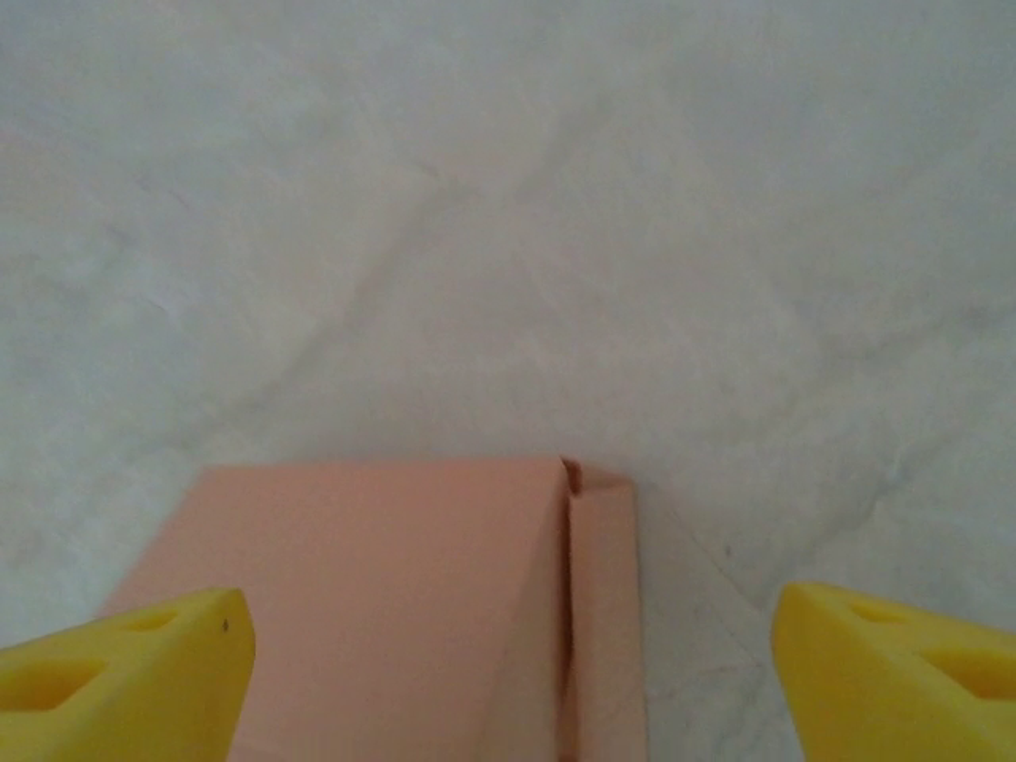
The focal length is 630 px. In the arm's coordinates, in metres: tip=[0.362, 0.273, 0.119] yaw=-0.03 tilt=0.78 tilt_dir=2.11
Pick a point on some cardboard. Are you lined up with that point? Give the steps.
Cardboard: pixel (446, 607)
Spot straight below the gripper: (673, 558)
Gap right in the image ≈ -0.044 m
Gap up in the image ≈ -0.008 m
Image right, in the arm's axes = (cos(yaw), sin(yaw)) = (cos(-0.03), sin(-0.03)) = (1.000, -0.030)
Image up, in the arm's axes = (-sin(yaw), cos(yaw)) = (0.030, 1.000)
Move = gap right × image right + gap up × image up = -0.044 × (1.000, -0.030) + (-0.008) × (0.030, 1.000) = (-0.044, -0.007) m
Goal = tip + move = (0.362, 0.273) + (-0.044, -0.007) = (0.318, 0.266) m
Length of the move = √((-0.044)² + (-0.007)²) = 0.045 m
Lined up (within 0.02 m)? 0.045 ≥ 0.02, so no
